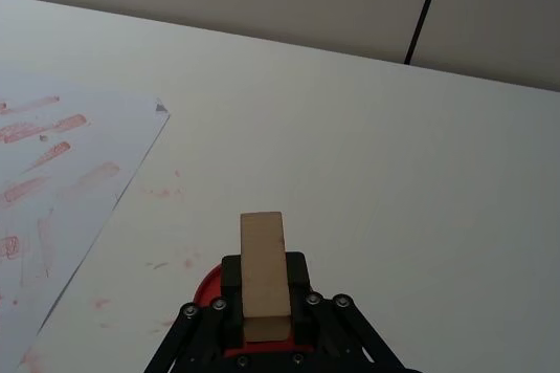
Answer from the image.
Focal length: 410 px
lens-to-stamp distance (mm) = 142
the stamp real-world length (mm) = 47
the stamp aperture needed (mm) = 16
